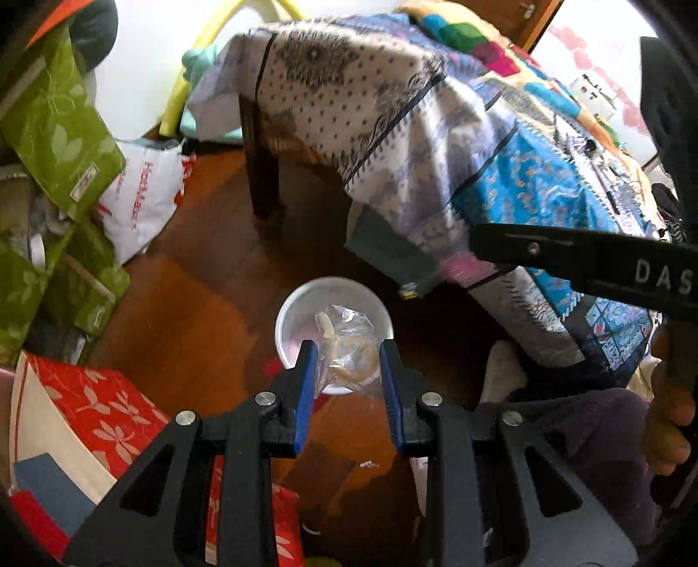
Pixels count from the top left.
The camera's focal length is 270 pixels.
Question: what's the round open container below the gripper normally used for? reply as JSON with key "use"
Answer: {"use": "holding trash"}

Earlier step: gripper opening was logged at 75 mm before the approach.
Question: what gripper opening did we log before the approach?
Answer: The gripper opening was logged at 75 mm.

Question: In this picture, how far from the camera is the surface at (x=403, y=383)? (in millimeters)
Answer: The surface at (x=403, y=383) has a depth from the camera of 86 millimeters.

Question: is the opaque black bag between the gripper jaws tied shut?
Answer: The bag between the jaws is clear plastic, not opaque black.

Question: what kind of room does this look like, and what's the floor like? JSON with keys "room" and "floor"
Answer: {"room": "bedroom", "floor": "reddish-brown wood"}

